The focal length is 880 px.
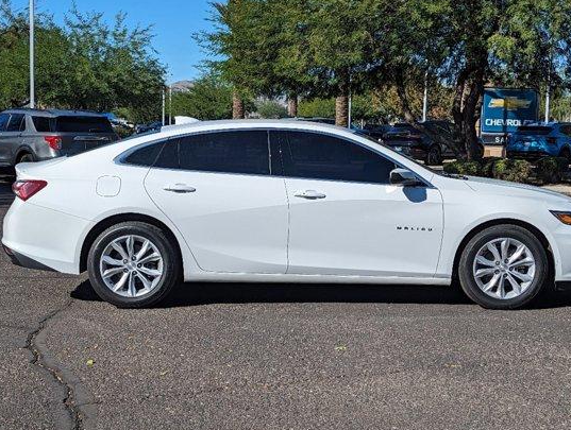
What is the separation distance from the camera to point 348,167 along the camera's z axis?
24.8 ft

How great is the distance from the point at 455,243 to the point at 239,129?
2121 millimetres

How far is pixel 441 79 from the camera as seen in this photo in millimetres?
24338

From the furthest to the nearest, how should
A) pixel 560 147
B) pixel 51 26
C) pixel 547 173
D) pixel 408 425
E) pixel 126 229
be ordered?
1. pixel 51 26
2. pixel 560 147
3. pixel 547 173
4. pixel 126 229
5. pixel 408 425

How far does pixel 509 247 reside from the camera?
7521mm

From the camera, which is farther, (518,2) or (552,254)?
(518,2)

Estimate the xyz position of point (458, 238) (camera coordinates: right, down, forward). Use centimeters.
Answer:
(148, 20, 747)

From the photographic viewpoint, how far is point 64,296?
313 inches

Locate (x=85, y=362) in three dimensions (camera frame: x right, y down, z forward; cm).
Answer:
(-132, 98, 582)

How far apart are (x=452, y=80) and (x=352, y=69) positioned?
2.89 m

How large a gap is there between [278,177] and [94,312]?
1909 millimetres

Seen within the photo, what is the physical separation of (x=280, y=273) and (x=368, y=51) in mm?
15145

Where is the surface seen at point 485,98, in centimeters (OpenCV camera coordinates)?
(816, -477, 3569)

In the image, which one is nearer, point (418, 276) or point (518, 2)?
point (418, 276)

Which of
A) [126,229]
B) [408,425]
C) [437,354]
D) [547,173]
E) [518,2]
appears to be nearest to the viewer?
[408,425]

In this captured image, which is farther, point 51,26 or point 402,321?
point 51,26

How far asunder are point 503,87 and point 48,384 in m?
21.3

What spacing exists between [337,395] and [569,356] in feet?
6.20

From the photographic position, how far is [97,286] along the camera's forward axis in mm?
7393

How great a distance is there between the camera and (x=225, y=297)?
7.98 metres

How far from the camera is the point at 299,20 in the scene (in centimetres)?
2263

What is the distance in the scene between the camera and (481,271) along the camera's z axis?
750 centimetres

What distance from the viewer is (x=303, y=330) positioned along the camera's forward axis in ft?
22.0
